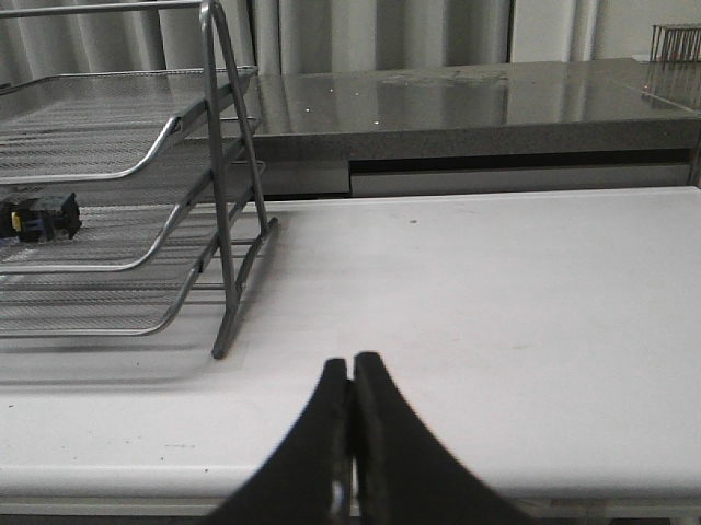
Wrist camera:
Input: The surface at x=336, y=243 is how far from the camera? Report lengths in mm. Return JSON.
Output: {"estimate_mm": 636}
Input: Who's farther from the camera here, the surface at x=509, y=282 or the surface at x=121, y=31? Return JSON.
Output: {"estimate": "surface at x=121, y=31"}
Input: Camera distance of the surface at x=302, y=251? Report lengths in mm. Return JSON.
Output: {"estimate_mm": 618}
Input: Say the depth of the surface at x=103, y=482. Report lengths in mm. Return JSON.
Output: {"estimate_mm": 343}
Input: Is the surface at x=551, y=504 more distant from the camera than 160 mm? Return JSON.
Output: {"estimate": true}
Input: Estimate the true distance between the surface at x=551, y=504 and the surface at x=509, y=282. Report lengths in mm. Return JSON.
Output: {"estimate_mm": 244}
Input: Distance from camera to the surface at x=220, y=36: does it exceed 700 mm? Return JSON.
Output: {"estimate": false}
